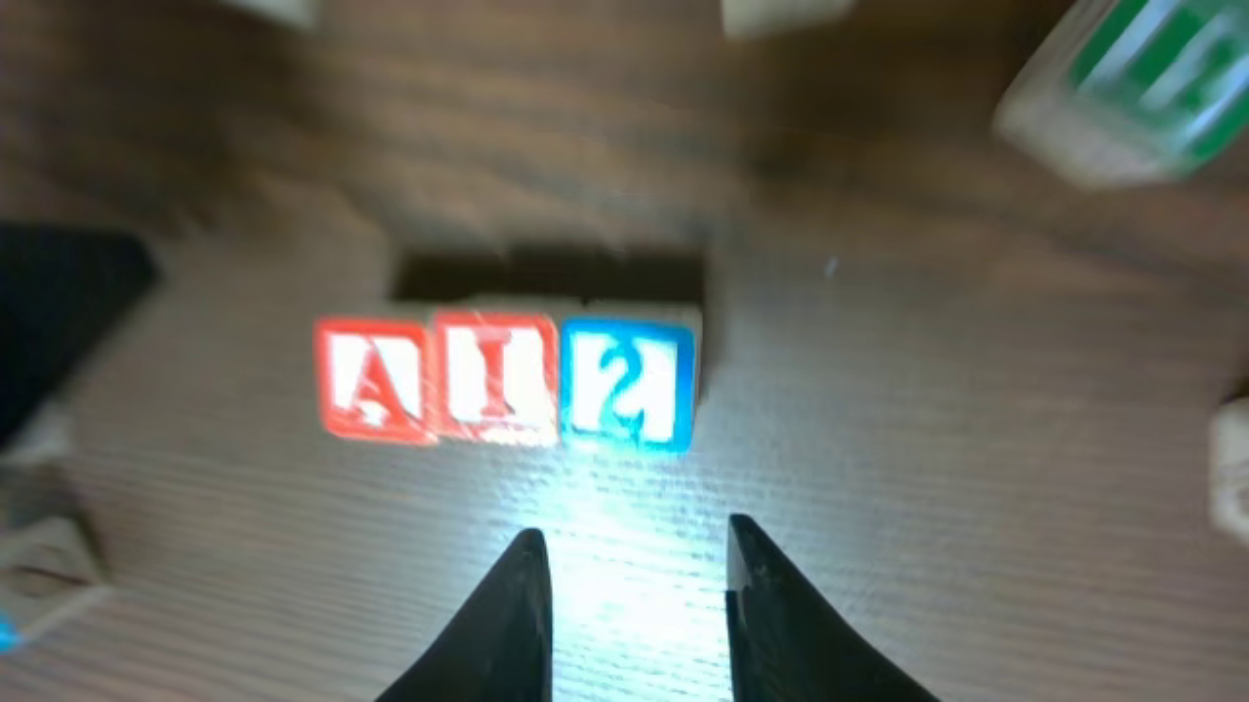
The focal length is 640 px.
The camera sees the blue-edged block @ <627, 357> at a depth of 13.8 centimeters.
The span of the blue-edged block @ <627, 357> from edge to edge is 3.0 centimeters.
